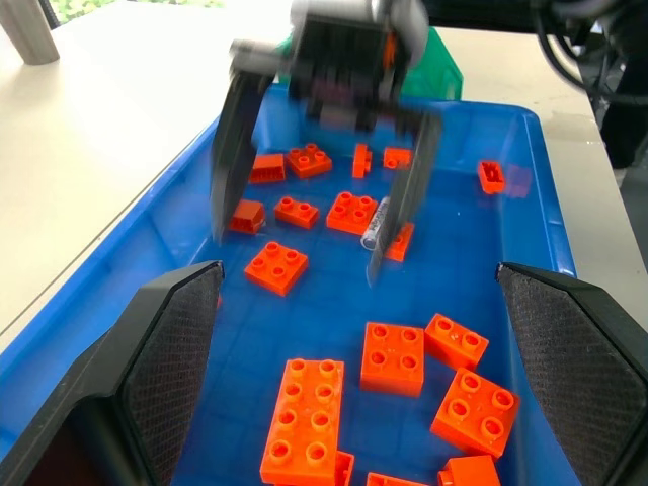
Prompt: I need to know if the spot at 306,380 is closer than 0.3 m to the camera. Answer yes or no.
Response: Yes

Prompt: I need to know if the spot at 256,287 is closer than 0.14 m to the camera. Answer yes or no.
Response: No

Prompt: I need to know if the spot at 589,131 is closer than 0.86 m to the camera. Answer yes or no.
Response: Yes

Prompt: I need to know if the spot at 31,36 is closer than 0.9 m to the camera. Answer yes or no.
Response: Yes

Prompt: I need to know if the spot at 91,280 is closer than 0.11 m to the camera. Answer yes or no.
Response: No

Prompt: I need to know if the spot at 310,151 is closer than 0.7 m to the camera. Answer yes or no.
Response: Yes

